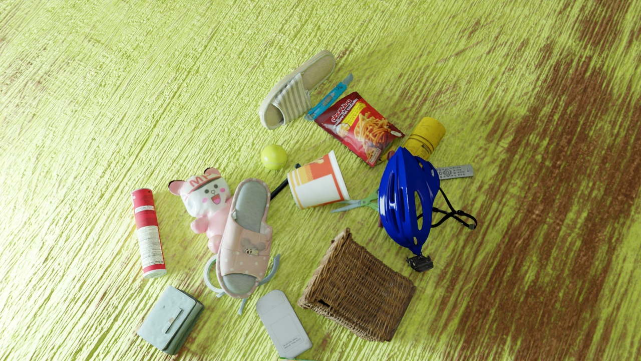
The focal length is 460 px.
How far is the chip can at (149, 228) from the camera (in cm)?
110.4
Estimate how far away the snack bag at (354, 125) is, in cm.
118.1
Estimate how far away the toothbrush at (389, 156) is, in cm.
110.8
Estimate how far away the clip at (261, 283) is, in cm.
105.4
